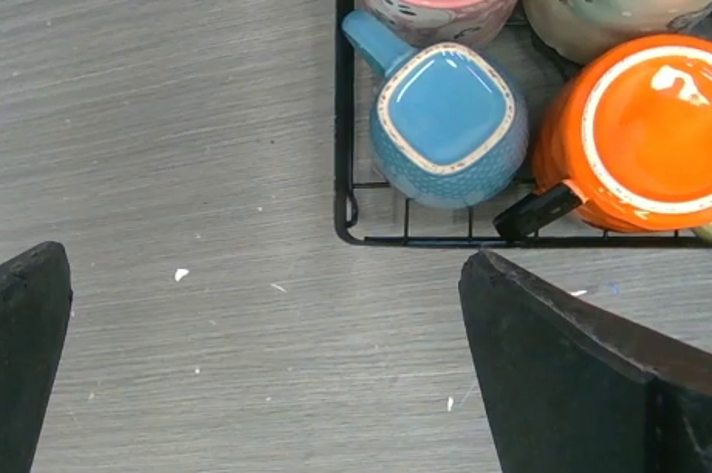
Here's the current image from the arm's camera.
If someone meant to list the cup and the orange mug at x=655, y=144 from left to right but mistakenly went right to left, which would they name first, the orange mug or the cup? the orange mug
Suppose the orange mug gets bumped rightward in the photo. Does that move it toward the centre? no
Scanning the camera image from right to left, does the cup show up later than the gripper? no
